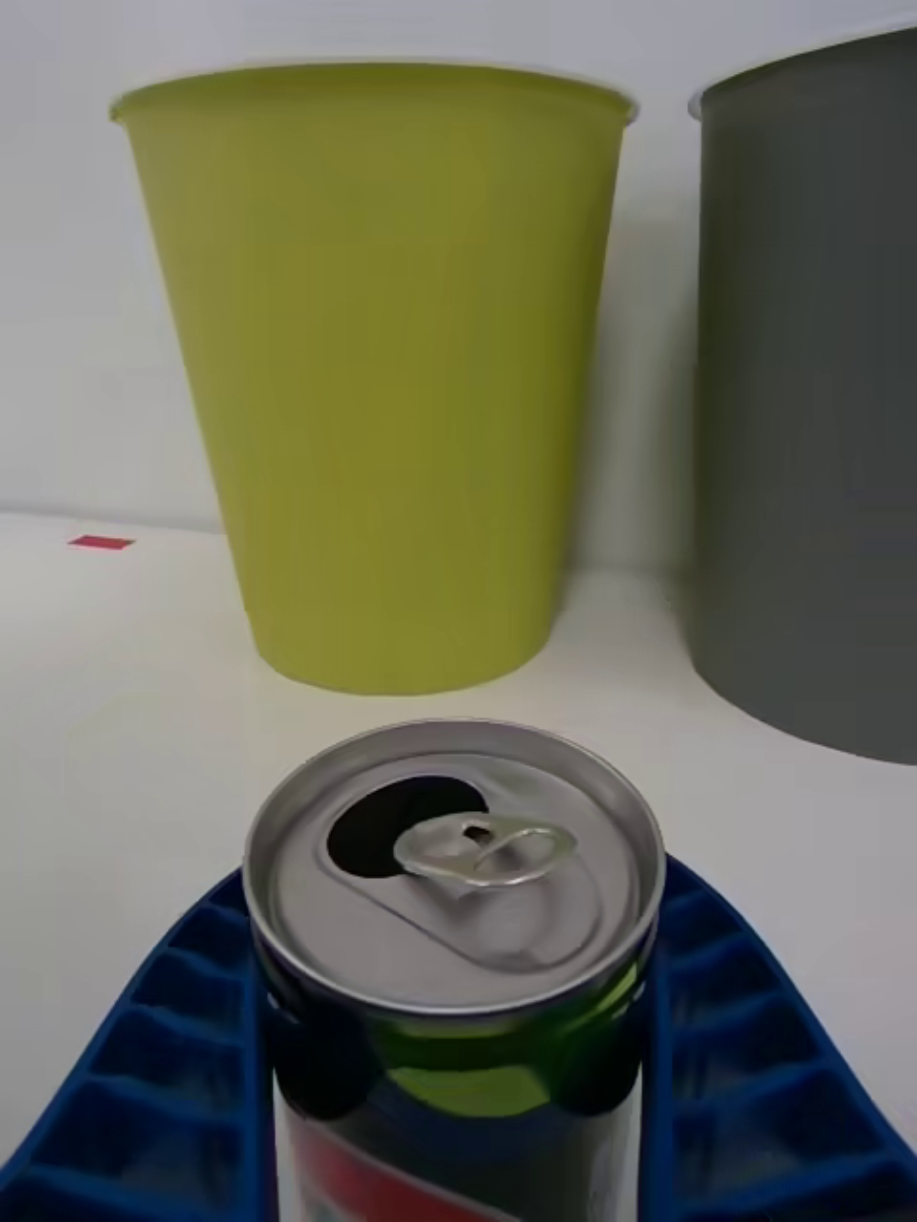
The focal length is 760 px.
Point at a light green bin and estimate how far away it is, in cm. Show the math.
Position in the image: (386, 337)
Endpoints: (371, 63), (371, 692)
Size in the image = 692 - 63 = 629 px
Real size ≈ 22.5 cm
Distance = focal length · real size / size in the image = 760 · 22.5 / 629 = 27.2 cm
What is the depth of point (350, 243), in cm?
24.1
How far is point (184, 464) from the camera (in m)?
0.530
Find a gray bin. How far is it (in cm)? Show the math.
Position in the image: (807, 358)
Endpoints: (804, 56), (804, 737)
Size in the image = 737 - 56 = 681 px
Real size ≈ 22.7 cm
Distance = focal length · real size / size in the image = 760 · 22.7 / 681 = 25.3 cm
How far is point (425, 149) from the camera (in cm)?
22.7
